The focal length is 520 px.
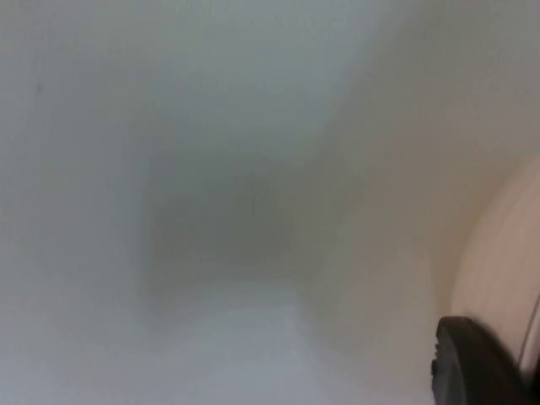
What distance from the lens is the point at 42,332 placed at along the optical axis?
0.130m

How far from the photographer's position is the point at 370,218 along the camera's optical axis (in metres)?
0.154

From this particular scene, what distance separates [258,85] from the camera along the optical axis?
13.5 centimetres

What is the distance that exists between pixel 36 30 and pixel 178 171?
1.74 inches

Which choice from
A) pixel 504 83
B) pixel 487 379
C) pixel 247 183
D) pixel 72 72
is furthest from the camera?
pixel 504 83

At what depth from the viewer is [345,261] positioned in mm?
155

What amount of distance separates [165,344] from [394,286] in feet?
0.231

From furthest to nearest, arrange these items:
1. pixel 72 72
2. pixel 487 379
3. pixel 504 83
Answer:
pixel 504 83, pixel 72 72, pixel 487 379

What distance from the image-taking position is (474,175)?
6.35 inches

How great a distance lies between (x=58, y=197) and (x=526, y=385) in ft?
0.346

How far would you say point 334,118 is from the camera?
14.5cm

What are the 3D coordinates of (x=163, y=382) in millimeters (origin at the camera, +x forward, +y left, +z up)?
(144, 30, -47)

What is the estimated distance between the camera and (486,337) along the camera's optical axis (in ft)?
0.345

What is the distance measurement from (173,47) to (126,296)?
6.4cm

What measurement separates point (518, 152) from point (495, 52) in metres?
0.032

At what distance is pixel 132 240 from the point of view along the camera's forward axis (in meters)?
0.132

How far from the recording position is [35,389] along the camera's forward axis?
0.132 m

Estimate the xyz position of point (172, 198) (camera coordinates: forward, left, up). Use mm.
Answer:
(133, 26, 3)

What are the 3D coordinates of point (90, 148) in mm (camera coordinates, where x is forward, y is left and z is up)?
(124, 43, 15)

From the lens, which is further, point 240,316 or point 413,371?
point 413,371

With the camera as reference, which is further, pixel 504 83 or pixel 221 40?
pixel 504 83

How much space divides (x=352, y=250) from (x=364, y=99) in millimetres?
44

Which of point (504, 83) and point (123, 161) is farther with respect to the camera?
point (504, 83)
